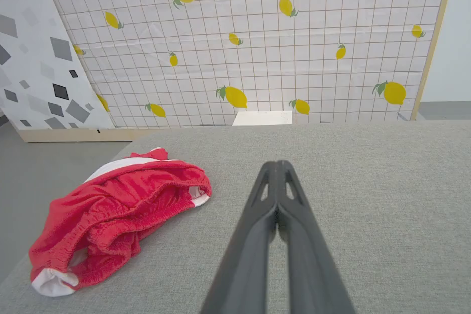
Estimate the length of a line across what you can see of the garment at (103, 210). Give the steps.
True span ≈ 9.3 cm
Edges: (83, 183), (137, 254)
Span in pixels = √((137 − 83)² + (254 − 183)²) = 89 px
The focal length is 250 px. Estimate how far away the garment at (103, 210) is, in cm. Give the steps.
Distance from the camera = focal length × true span ÷ span in pixels = 250 × 9.3 ÷ 89 = 26.1 cm
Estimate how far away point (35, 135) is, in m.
1.191
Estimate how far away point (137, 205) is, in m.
0.253
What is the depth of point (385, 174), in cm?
32.0
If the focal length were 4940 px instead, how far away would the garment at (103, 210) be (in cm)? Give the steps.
Distance from the camera = focal length × true span ÷ span in pixels = 4940 × 9.3 ÷ 89 = 516.2 cm
